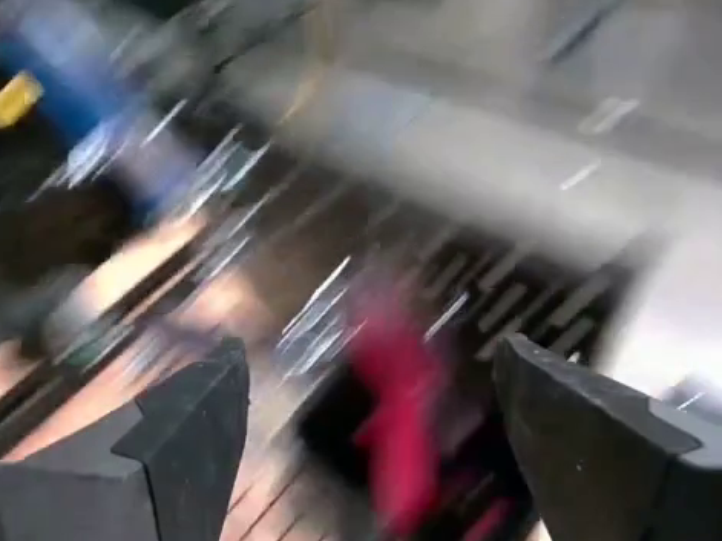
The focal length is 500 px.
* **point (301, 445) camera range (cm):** 57
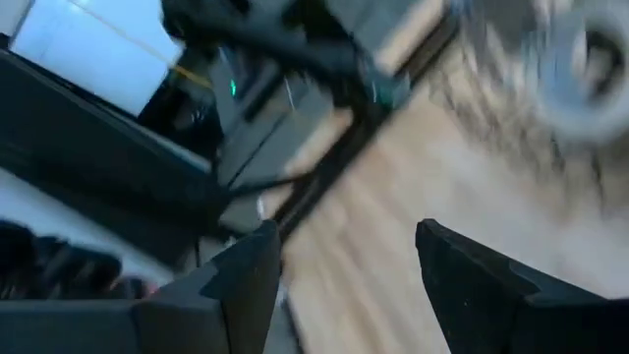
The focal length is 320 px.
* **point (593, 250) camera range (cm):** 31
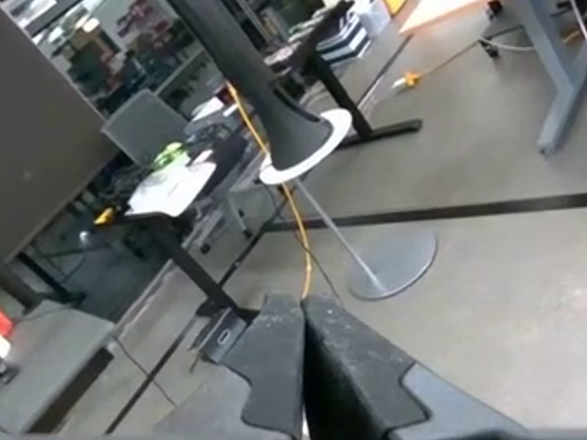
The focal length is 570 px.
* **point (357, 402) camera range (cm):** 7
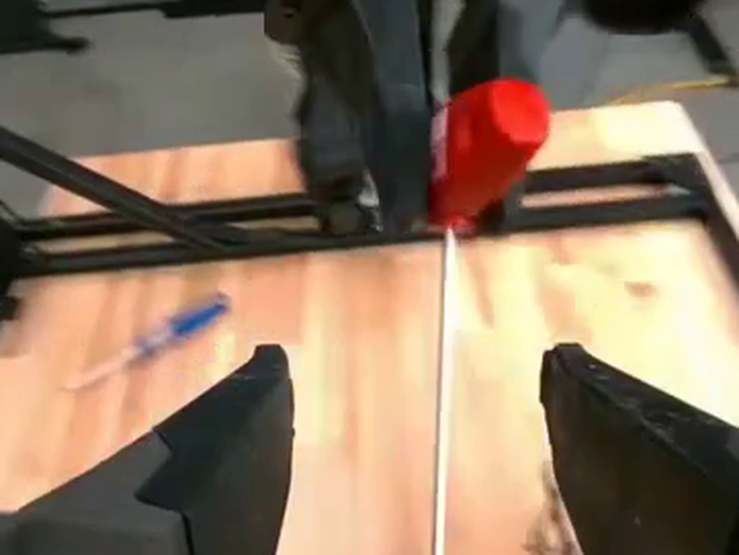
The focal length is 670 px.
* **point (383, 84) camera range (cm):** 15
